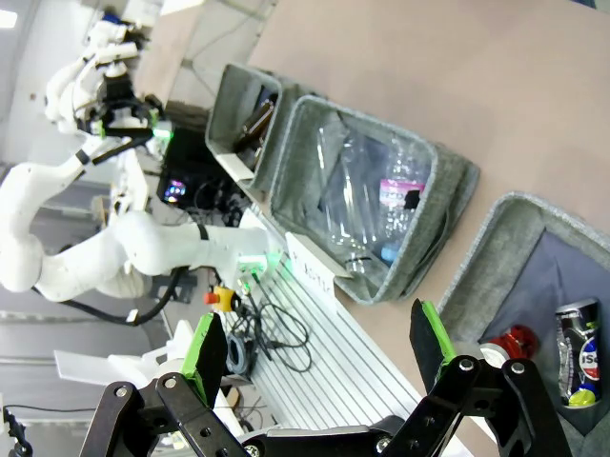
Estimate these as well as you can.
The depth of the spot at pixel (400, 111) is 517 mm.
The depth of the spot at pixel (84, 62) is 1391 mm.
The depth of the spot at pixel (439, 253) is 453 mm.
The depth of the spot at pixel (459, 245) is 432 mm.
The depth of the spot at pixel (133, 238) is 774 mm.
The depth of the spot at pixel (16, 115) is 3714 mm.
